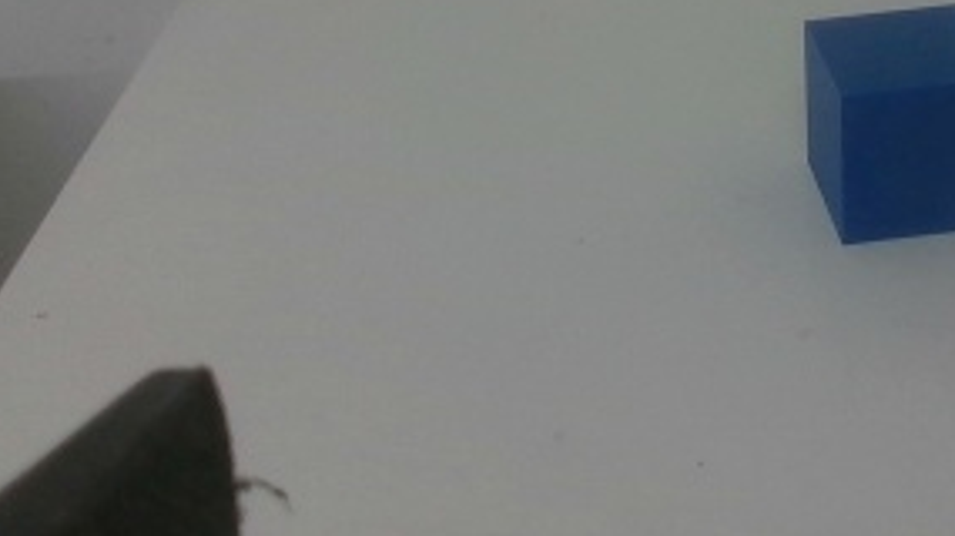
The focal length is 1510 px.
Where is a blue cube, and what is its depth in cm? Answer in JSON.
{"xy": [909, 75], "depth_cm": 42.6}
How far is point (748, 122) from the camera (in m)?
0.521
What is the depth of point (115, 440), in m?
0.100
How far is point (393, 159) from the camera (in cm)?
51.6
